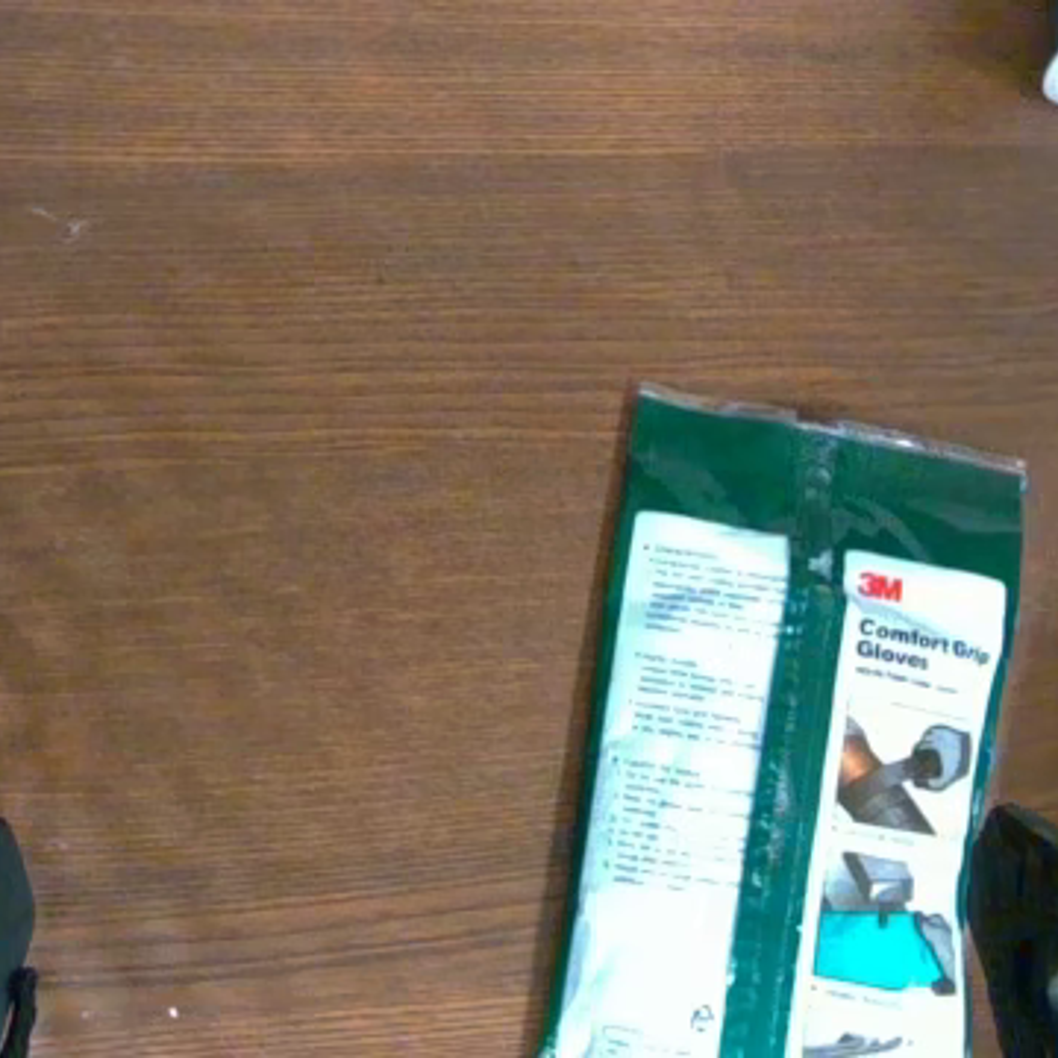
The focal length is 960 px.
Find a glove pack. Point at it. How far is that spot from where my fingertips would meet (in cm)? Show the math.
Where the fingertips would meet: at (495, 868), depth ≈ 9.5 cm
Glove pack: at (797, 768), depth ≈ 30.3 cm
Forward = object depth - fingertip depth = 30.3 - 9.5 = 20.8 cm
Right of the fingertips ≈ 9.4 cm
Down from the fingertips ≈ 4.2 cm
Total distance = √(forward² + right² + down²) = √(20.8² + 9.4² + 4.2²) = 23.2 cm
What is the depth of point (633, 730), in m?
0.306
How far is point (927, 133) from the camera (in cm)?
35.7
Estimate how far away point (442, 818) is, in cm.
30.7
